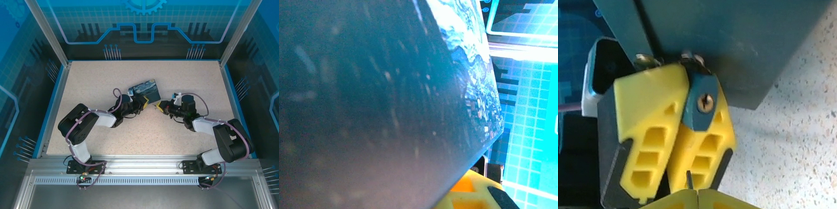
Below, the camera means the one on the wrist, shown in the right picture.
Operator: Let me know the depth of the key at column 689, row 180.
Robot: It's about 15.2 cm away.
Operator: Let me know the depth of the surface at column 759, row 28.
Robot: It's about 11.6 cm away.
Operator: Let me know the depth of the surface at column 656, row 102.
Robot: It's about 13.7 cm away.
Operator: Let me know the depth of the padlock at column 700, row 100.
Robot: It's about 13.7 cm away.
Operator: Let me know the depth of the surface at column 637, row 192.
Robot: It's about 15.2 cm away.
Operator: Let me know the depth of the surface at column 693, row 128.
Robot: It's about 14.1 cm away.
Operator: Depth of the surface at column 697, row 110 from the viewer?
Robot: 13.8 cm.
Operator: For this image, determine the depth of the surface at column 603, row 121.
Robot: Close to 16.3 cm.
